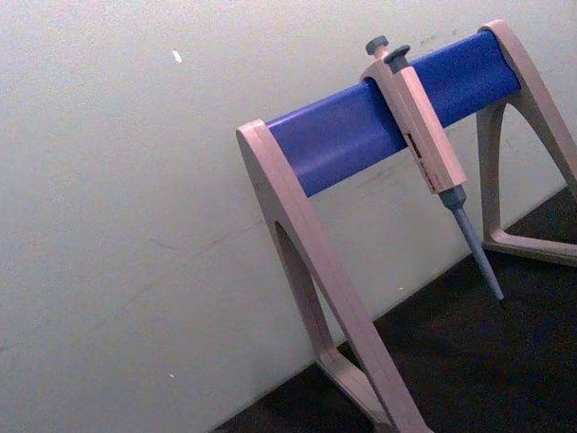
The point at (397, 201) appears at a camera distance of 42.6 centimetres.
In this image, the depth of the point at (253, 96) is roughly 36.7 centimetres.
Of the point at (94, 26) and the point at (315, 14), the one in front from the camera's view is the point at (94, 26).
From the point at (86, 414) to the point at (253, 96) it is 34.9 centimetres.
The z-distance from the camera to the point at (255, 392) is 41.1 centimetres.
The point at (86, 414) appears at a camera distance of 36.1 centimetres.
